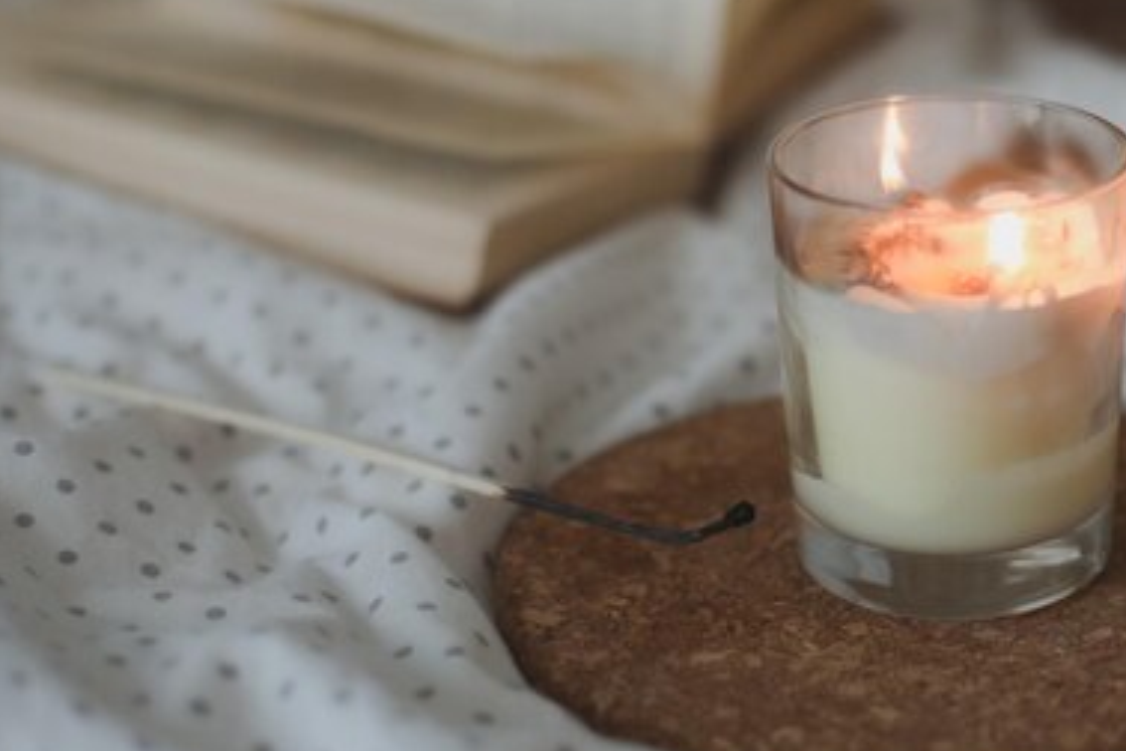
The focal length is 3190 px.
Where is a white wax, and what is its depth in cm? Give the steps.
Pixel: (957, 415)
Opposite edges: (811, 415), (1115, 415)
Size in the image = 1115 - 811 = 304 px
Real size ≈ 6.2 cm
Distance = focal length * real size / size in the image = 3190 * 6.2 / 304 = 65.1 cm
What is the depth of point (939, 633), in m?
0.655
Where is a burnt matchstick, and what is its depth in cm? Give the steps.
Pixel: (394, 457)
Opposite edges: (37, 374), (746, 523)
Size in the image = sqrt((746 - 37)^2 + (523 - 374)^2) = 724 px
Real size ≈ 16.6 cm
Distance = focal length * real size / size in the image = 3190 * 16.6 / 724 = 73.1 cm
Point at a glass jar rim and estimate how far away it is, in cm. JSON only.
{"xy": [966, 102], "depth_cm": 69.9}
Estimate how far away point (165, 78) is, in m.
0.863
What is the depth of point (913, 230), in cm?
63.5
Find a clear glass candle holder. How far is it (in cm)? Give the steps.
Pixel: (954, 350)
Opposite edges: (954, 99), (954, 618)
Size in the image = 618 - 99 = 519 px
Real size ≈ 10.6 cm
Distance = focal length * real size / size in the image = 3190 * 10.6 / 519 = 65.2 cm
